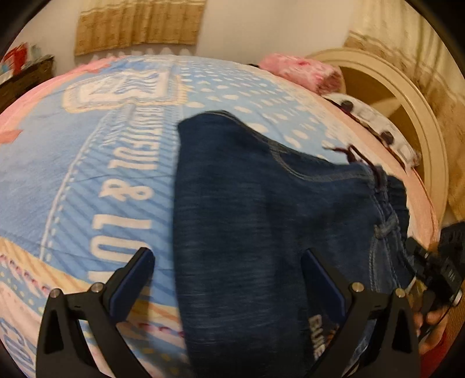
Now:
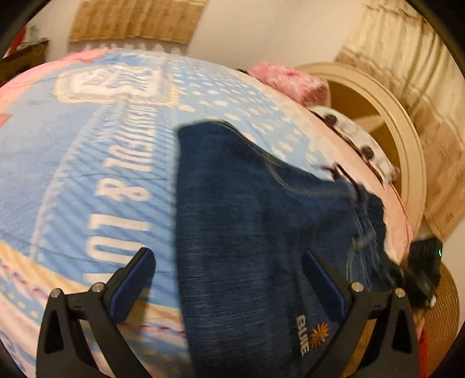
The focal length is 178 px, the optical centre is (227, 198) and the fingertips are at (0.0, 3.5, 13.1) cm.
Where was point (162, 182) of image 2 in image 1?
[166, 179]
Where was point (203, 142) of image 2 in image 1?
[201, 133]
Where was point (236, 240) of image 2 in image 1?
[237, 234]
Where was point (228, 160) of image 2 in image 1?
[229, 150]
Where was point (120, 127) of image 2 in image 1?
[126, 129]
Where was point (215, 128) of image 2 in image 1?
[214, 118]
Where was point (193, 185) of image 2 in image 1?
[190, 178]
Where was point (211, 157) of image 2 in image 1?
[210, 148]
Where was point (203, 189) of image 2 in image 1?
[201, 181]
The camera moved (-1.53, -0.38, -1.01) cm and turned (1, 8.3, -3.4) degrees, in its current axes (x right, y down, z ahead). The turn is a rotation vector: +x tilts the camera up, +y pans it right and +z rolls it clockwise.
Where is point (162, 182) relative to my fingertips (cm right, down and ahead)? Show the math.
In image 1: (166, 179)
Lens distortion: small
Corrected for the turn = (166, 179) rotated by (-1, -8.3, 3.4) degrees = (137, 176)
Disparity in x = 137 − 162 = -25 px
Pixels from centre = 137 − 227 = -90 px
Depth = (focal length × move right − pixels from centre × move ahead) ÷ disparity = (178 × (-1.53) − (-90) × (-1.01)) ÷ (-25) = (-272.34 − 90.9) ÷ (-25) = -363.24 ÷ (-25) = 14.5 cm
Right of the camera ≈ -5.5 cm
Down from the camera ≈ -1.3 cm
Offset = (right, down, depth) − fingertips = (-5.5, -1.3, 14.5) − (0.0, 3.5, 13.1) = (-5.5, -4.8, 1.4) cm
Would the fingertips close on that exact spot? no
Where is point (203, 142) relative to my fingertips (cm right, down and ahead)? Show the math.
In image 1: (201, 133)
Lens distortion: small
Corrected for the turn = (201, 133) rotated by (-1, -8.3, 3.4) degrees = (178, 132)
Disparity in x = 178 − 203 = -25 px
Pixels from centre = 178 − 227 = -49 px
Depth = (focal length × move right − pixels from centre × move ahead) ÷ disparity = (178 × (-1.53) − (-49) × (-1.01)) ÷ (-25) = (-272.34 − 49.49) ÷ (-25) = -321.83 ÷ (-25) = 12.9 cm
Right of the camera ≈ -1.8 cm
Down from the camera ≈ -4.3 cm
Offset = (right, down, depth) − fingertips = (-1.8, -4.3, 12.9) − (0.0, 3.5, 13.1) = (-1.8, -7.8, -0.2) cm
Would the fingertips close on that exact spot? no
